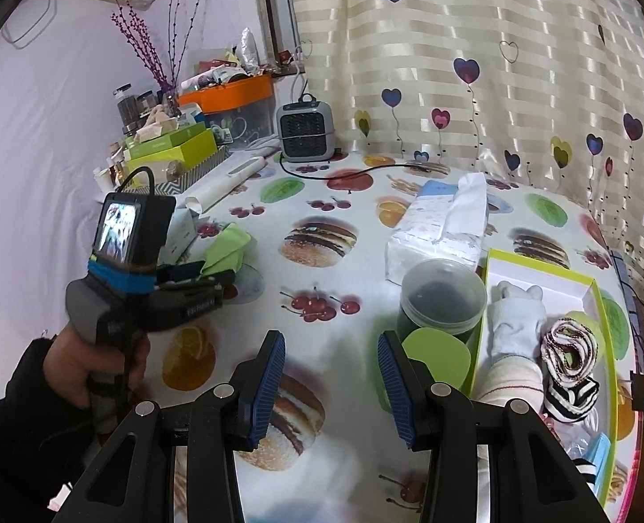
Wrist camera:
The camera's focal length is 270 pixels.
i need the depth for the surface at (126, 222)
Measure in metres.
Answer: 0.160 metres
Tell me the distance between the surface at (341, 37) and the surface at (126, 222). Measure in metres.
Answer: 0.613 metres
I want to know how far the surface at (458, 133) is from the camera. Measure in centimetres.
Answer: 53.5 centimetres
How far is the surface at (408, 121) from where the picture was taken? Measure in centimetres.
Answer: 55.3 centimetres
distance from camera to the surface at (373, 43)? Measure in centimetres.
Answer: 46.3 centimetres
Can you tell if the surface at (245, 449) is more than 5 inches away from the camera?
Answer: no
